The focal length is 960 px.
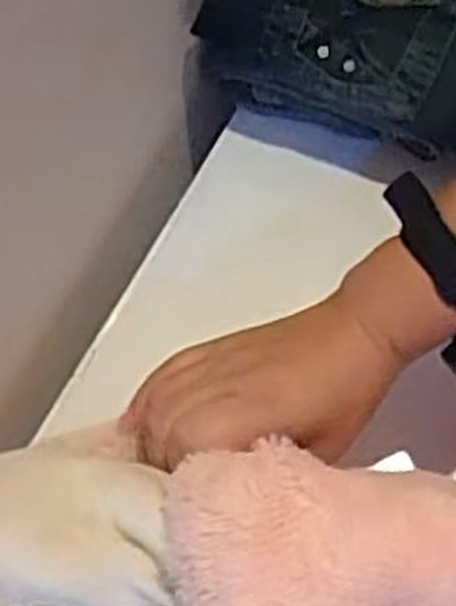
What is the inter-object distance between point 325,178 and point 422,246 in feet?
0.725

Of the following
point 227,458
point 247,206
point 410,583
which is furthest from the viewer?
point 247,206

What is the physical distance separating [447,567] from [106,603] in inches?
6.11

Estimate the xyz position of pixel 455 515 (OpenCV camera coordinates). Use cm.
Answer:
(10.1, 9.4, 43.0)

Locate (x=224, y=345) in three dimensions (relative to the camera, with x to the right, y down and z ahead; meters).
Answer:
(-0.001, 0.022, 0.518)

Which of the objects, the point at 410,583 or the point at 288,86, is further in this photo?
the point at 288,86

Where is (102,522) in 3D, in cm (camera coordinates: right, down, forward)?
(-5.8, 10.2, 46.4)

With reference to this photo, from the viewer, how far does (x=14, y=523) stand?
46.3 cm

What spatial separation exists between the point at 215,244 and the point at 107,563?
297 millimetres

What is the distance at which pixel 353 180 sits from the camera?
2.348ft

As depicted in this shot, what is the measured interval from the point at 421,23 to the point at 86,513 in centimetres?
38.5

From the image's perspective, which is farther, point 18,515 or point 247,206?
point 247,206

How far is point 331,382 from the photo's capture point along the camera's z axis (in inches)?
19.18

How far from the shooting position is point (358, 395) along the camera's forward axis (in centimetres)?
49.6

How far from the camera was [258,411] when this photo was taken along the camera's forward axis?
1.564 feet

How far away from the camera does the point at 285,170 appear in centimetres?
72.0

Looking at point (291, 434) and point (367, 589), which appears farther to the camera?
point (291, 434)

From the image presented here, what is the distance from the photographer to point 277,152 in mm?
722

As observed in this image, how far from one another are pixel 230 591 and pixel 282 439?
0.271 ft

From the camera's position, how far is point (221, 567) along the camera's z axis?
0.420 metres

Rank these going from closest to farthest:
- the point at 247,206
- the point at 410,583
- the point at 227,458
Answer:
the point at 410,583 < the point at 227,458 < the point at 247,206

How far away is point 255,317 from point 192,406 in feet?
0.683

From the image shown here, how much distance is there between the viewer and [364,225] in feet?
2.310
